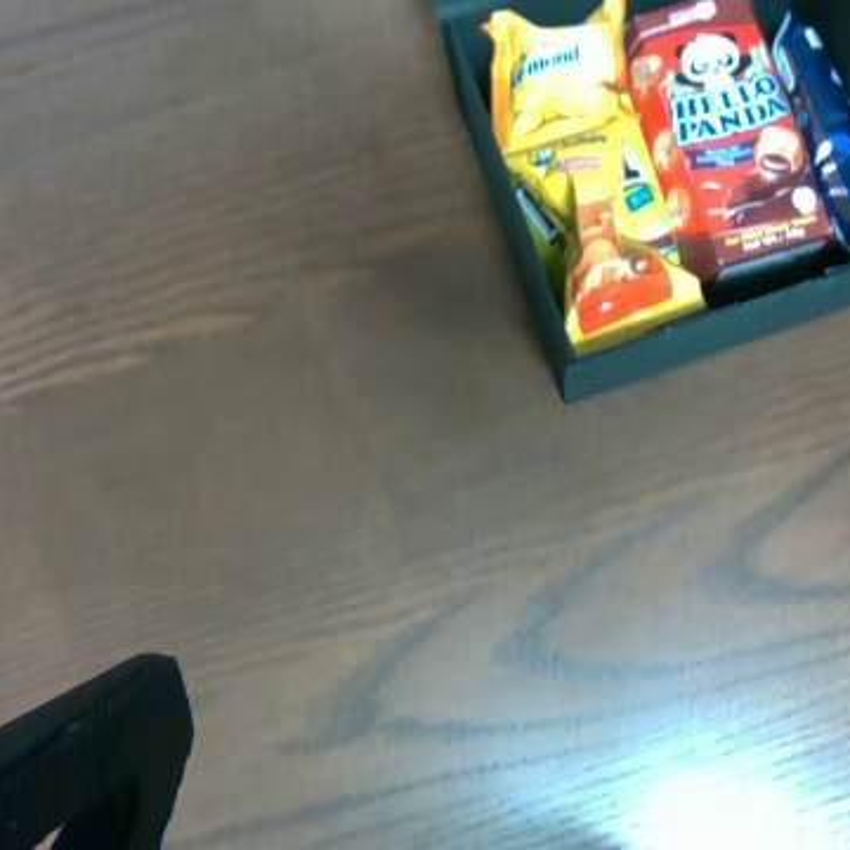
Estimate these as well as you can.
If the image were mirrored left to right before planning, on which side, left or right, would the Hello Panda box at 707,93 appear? left
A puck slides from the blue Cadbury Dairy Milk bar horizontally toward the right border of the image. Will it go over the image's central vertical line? no
